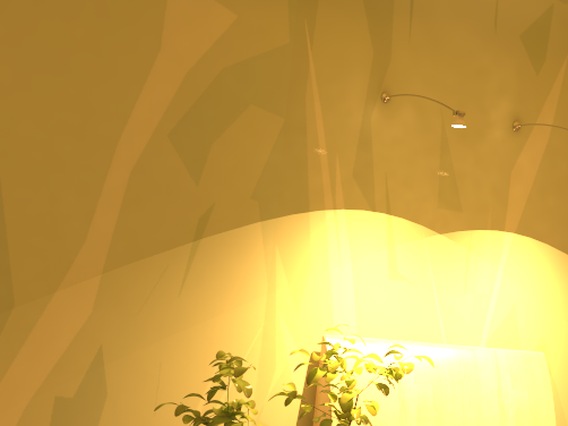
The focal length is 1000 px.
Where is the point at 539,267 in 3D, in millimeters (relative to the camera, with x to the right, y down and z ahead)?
(1053, 224, 4083)

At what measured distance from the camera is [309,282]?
3638 millimetres

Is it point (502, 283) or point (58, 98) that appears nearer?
point (58, 98)

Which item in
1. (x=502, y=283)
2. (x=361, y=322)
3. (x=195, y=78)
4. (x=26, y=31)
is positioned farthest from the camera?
(x=502, y=283)

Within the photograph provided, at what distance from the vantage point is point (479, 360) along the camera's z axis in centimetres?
384

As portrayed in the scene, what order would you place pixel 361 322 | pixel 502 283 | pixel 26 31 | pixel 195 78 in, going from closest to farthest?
pixel 26 31 → pixel 195 78 → pixel 361 322 → pixel 502 283

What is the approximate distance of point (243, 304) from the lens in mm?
3528

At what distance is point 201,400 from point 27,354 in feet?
2.01

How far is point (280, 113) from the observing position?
3608mm

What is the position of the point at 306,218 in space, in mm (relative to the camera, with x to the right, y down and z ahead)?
(81, 19, 3640)

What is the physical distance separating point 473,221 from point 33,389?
179 cm

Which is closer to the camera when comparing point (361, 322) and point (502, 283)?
point (361, 322)

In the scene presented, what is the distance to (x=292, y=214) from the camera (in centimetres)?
362

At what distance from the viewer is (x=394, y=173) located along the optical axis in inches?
150

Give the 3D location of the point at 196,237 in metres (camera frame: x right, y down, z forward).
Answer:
(-0.30, 0.08, 3.46)

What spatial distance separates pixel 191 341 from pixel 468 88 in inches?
58.5

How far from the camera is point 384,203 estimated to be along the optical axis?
378cm

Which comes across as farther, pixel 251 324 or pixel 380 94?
pixel 380 94

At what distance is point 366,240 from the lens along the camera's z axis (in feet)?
12.3

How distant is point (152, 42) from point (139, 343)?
100 centimetres

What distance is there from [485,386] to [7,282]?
1808mm

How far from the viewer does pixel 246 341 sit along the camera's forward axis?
3528mm

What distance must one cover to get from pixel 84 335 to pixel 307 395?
0.85 meters
